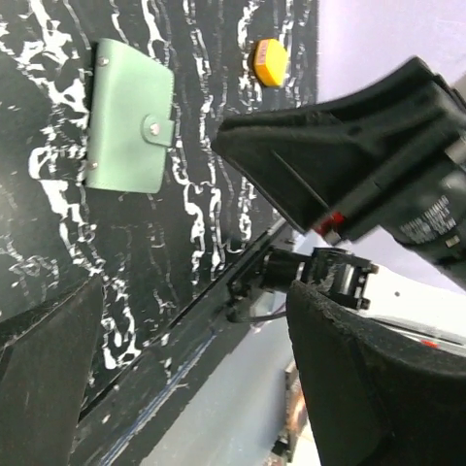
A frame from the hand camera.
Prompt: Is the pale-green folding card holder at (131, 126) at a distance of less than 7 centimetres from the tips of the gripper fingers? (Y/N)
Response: N

